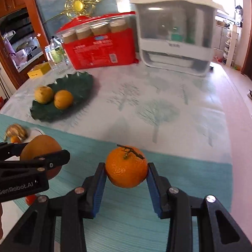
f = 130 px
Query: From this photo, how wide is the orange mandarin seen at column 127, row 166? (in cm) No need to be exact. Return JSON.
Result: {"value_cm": 4}
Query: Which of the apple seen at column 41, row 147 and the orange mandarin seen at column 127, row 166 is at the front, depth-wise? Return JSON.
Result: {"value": "orange mandarin"}
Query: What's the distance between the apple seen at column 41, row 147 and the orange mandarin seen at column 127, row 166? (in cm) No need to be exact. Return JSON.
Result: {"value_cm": 10}
